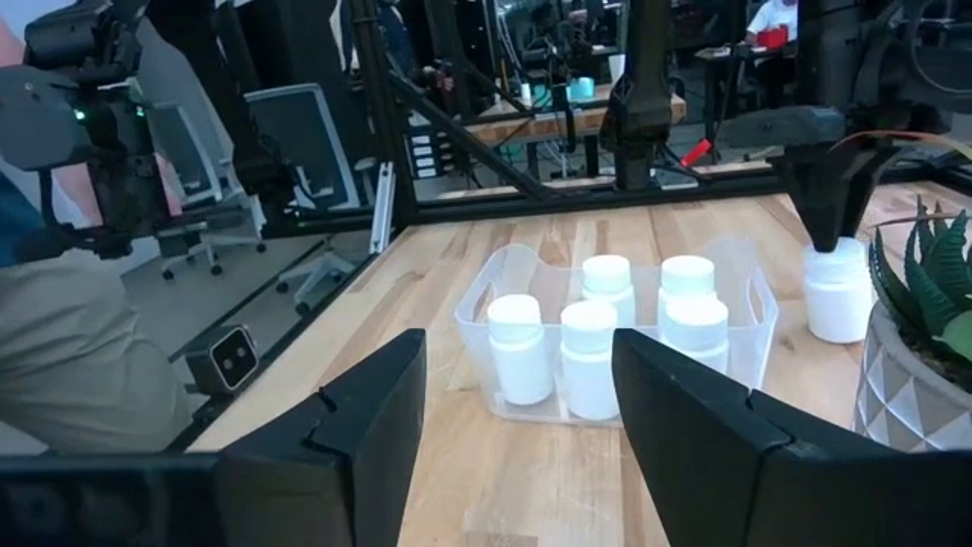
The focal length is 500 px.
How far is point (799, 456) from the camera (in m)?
0.056
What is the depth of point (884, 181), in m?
0.645
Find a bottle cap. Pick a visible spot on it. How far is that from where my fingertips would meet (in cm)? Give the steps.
Where the fingertips would meet: pixel (533, 358), depth ≈ 10.9 cm
Bottle cap: pixel (605, 268), depth ≈ 30.8 cm
Forward = object depth − fingertip depth = 30.8 − 10.9 = 19.9 cm
Right of the fingertips ≈ 6.4 cm
Down from the fingertips ≈ -2.2 cm
Straight-line distance = √(forward² + right² + down²) = √(19.9² + 6.4² + (-2.2)²) = 21.0 cm
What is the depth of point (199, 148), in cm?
264.0
